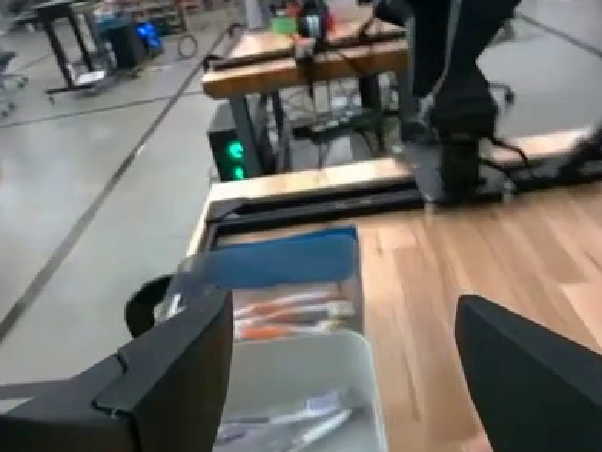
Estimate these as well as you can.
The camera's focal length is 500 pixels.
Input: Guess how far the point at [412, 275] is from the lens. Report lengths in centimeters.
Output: 59.1 cm
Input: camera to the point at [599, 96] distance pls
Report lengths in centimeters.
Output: 308.0 cm
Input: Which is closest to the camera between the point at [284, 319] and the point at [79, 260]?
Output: The point at [284, 319]
